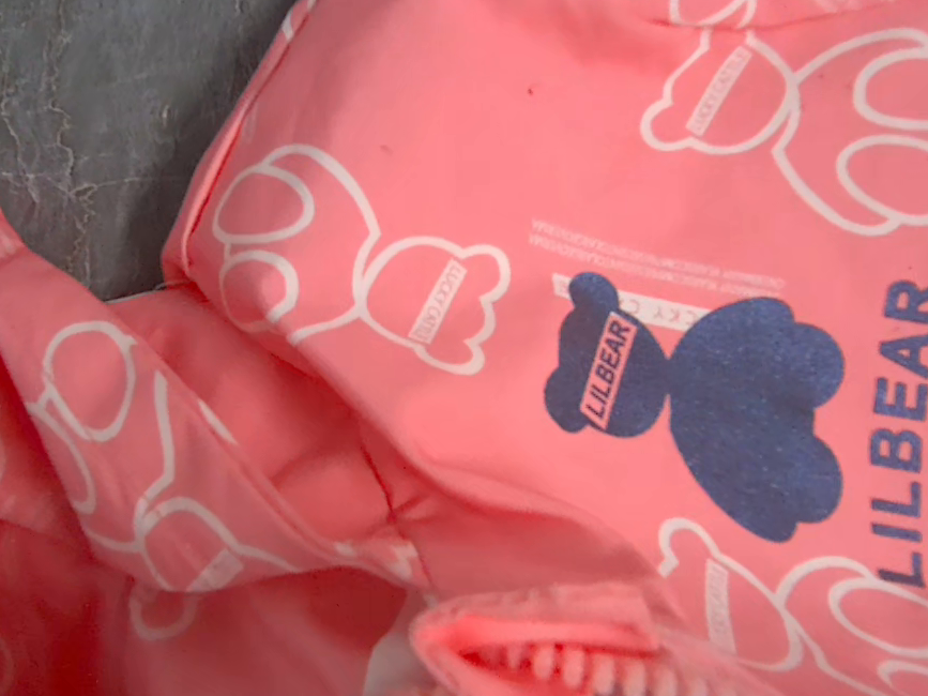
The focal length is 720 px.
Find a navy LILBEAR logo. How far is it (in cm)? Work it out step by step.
Location: (749, 378)
Edge pixels: (556, 367), (814, 429)
Size in the image = sqrt((814 - 556)^2 + (429 - 367)^2) = 265 px
True size ≈ 5.8 cm
Distance = focal length * true size / size in the image = 720 * 5.8 / 265 = 15.8 cm
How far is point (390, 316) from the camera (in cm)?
14.8
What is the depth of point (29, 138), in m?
0.186
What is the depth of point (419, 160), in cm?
15.3
